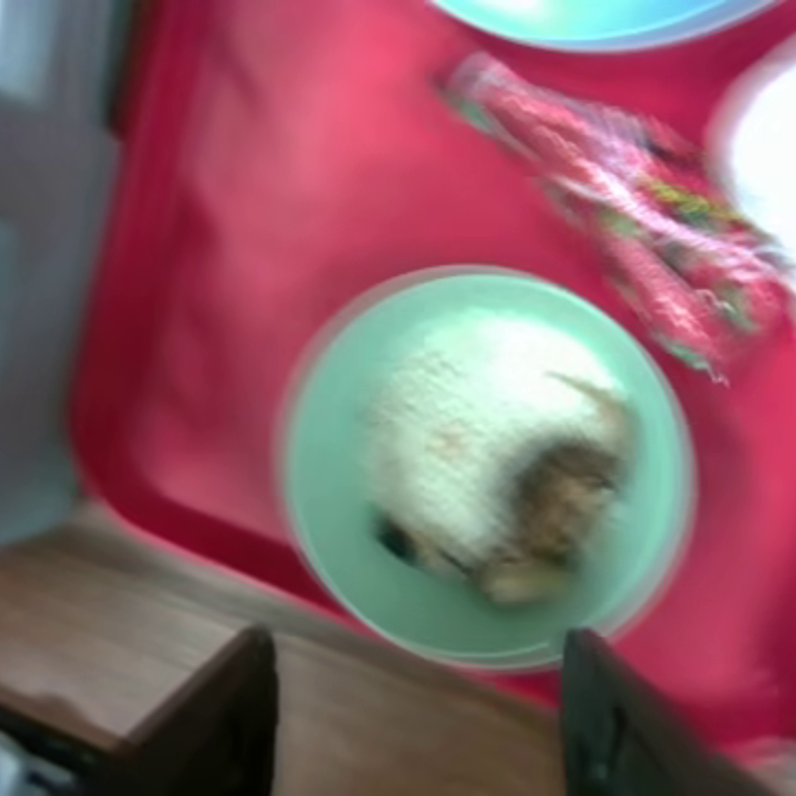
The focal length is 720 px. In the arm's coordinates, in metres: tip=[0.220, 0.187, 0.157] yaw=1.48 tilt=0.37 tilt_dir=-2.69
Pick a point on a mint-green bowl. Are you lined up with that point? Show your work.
Mint-green bowl: pixel (421, 609)
Going straight down, the gripper lands at: (509, 449)
Error right in the picture ≈ -0.027 m
Error up in the picture ≈ -0.054 m
Picture right, in the arm's axes = (cos(yaw), sin(yaw)) = (cos(1.48), sin(1.48)) = (0.091, 0.996)
Picture up, in the arm's axes = (-sin(yaw), cos(yaw)) = (-0.996, 0.091)
Move = error right · picture right + error up · picture up = -0.027 · (0.091, 0.996) + (-0.054) · (-0.996, 0.091) = (0.051, -0.032) m
Target = tip + move = (0.220, 0.187) + (0.051, -0.032) = (0.271, 0.155) m
Length of the move = √(0.051² + (-0.032)²) = 0.060 m
Lined up (within 0.02 m)? 0.060 ≥ 0.02, so no
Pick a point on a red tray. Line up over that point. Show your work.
Red tray: pixel (308, 184)
Going straight down, the gripper lands at: (509, 449)
Error right in the picture ≈ -0.075 m
Error up in the picture ≈ 0.093 m
Picture right, in the arm's axes = (cos(yaw), sin(yaw)) = (cos(1.48), sin(1.48)) = (0.091, 0.996)
Picture up, in the arm's axes = (-sin(yaw), cos(yaw)) = (-0.996, 0.091)
Move = error right · picture right + error up · picture up = -0.075 · (0.091, 0.996) + 0.093 · (-0.996, 0.091) = (-0.099, -0.066) m
Target = tip + move = (0.220, 0.187) + (-0.099, -0.066) = (0.121, 0.121) m
Length of the move = √((-0.099)² + (-0.066)²) = 0.119 m
Lined up before the move (within 0.02 m)? 0.119 ≥ 0.02, so no
